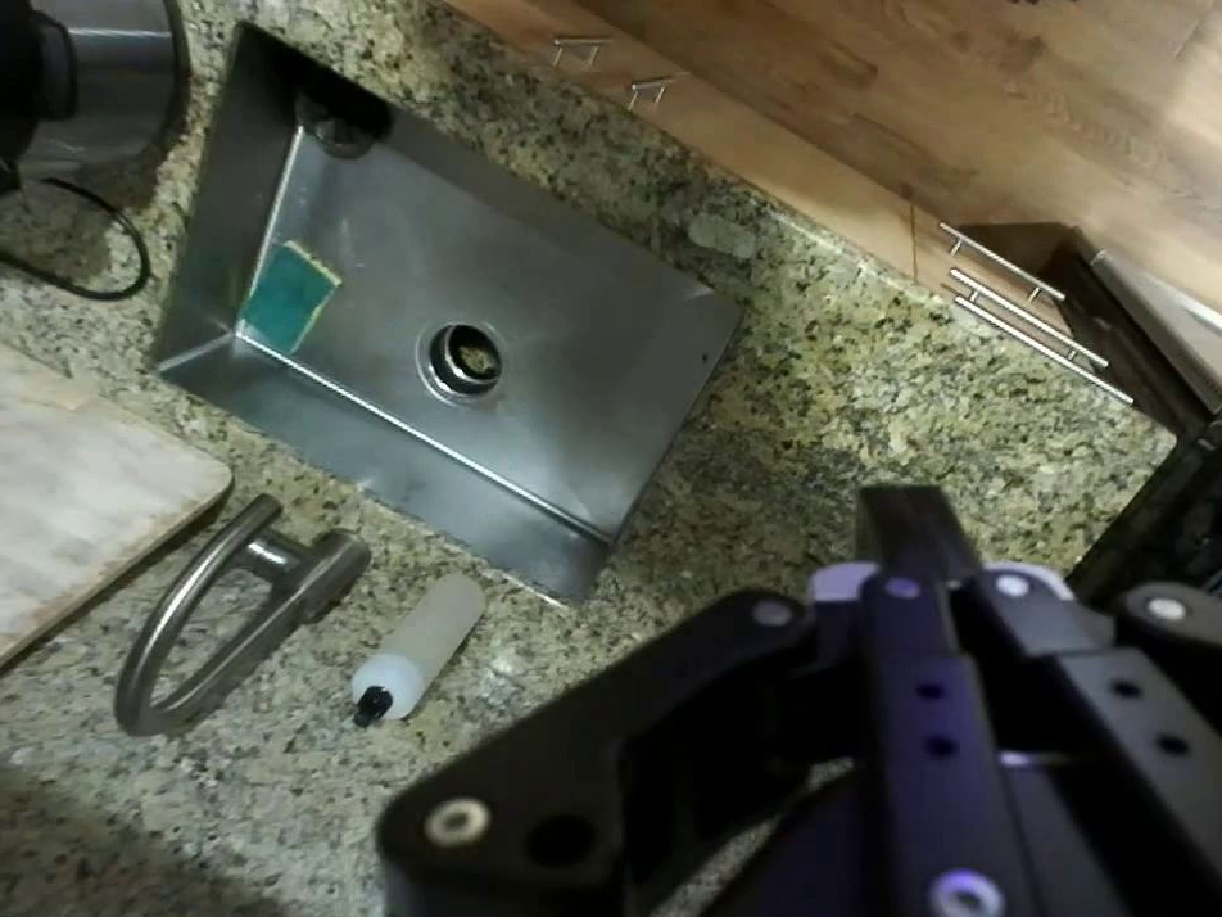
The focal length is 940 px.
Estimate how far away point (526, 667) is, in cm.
104.8
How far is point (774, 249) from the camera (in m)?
0.830
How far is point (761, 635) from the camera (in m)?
0.115
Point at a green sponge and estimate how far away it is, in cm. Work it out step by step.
Position in the image: (298, 284)
Endpoints: (258, 279), (316, 317)
Size in pixels = sqrt((316 - 258)**2 + (317 - 279)**2) = 69 px
Actual size ~ 7.5 cm
Distance from the camera = focal length * actual size / size in pixels = 940 * 7.5 / 69 = 102.2 cm
